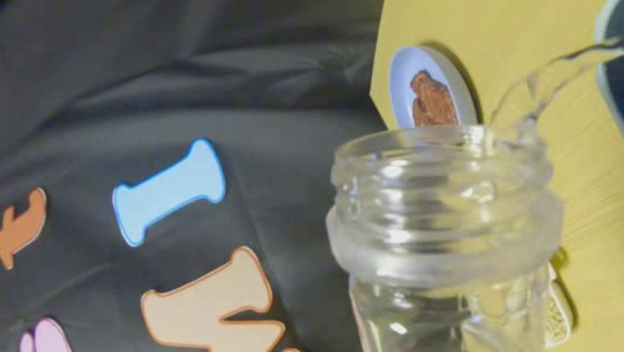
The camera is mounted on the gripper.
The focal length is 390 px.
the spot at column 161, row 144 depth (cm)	88.9
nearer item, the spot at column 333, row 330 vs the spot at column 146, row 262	spot at column 333, row 330
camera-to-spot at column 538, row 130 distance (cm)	30.2
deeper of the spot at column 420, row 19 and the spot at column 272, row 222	spot at column 272, row 222
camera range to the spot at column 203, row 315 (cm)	68.9
